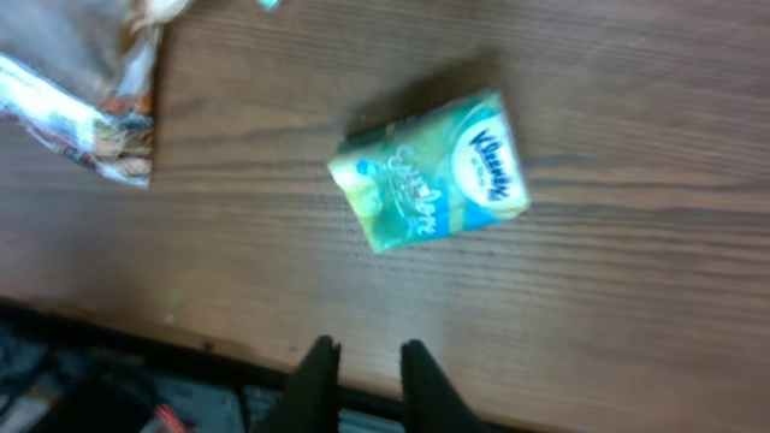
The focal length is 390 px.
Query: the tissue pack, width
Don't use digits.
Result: seven centimetres
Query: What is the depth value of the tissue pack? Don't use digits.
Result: sixteen centimetres
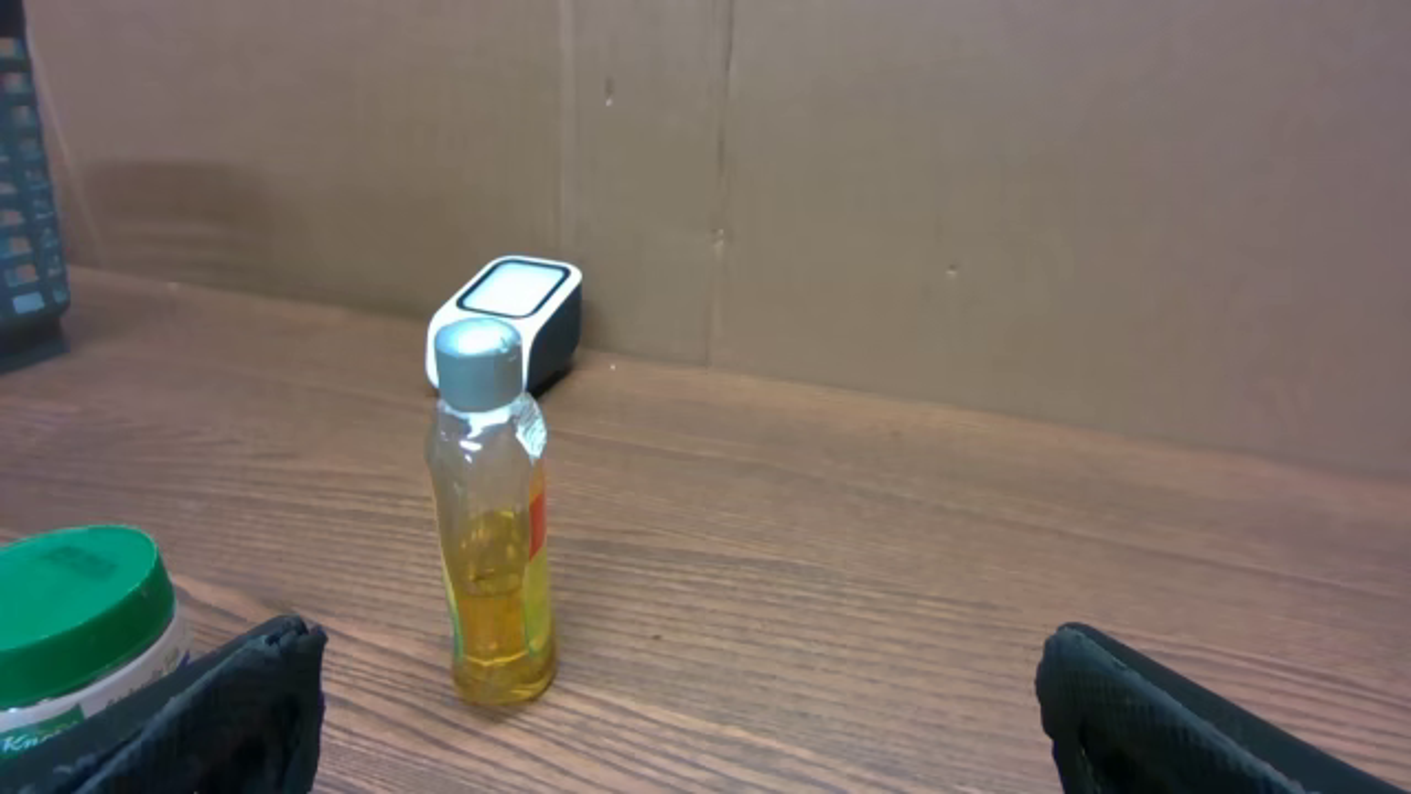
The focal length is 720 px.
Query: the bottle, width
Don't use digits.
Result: four centimetres
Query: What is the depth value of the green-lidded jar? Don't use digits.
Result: twenty-three centimetres
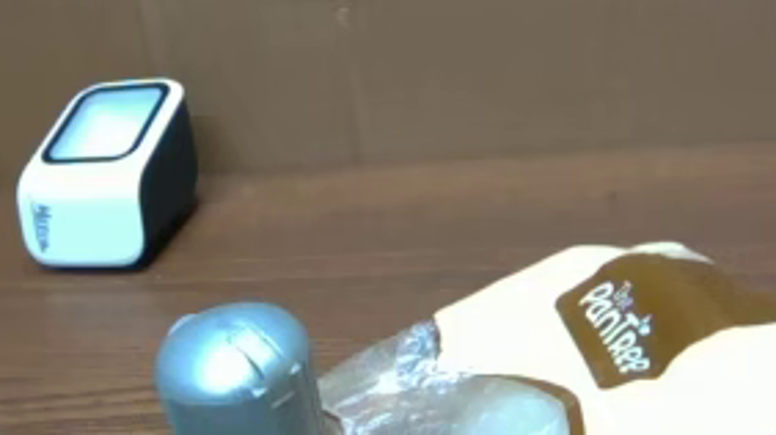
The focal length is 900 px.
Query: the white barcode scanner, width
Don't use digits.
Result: twelve centimetres
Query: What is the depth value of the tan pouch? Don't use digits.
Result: twenty-eight centimetres
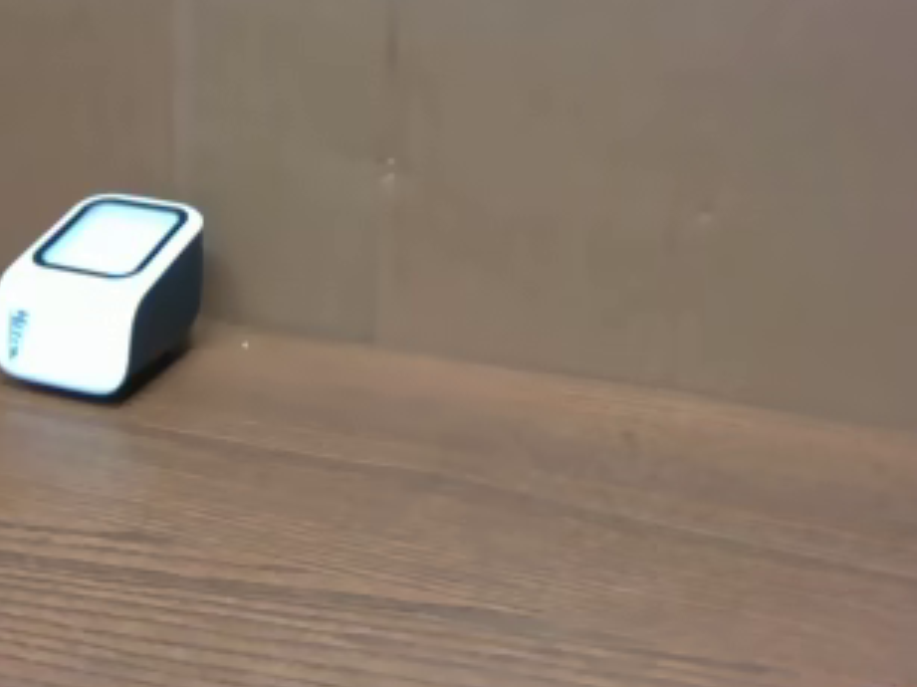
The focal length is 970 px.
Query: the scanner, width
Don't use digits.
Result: twelve centimetres
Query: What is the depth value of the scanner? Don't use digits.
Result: fifty-four centimetres
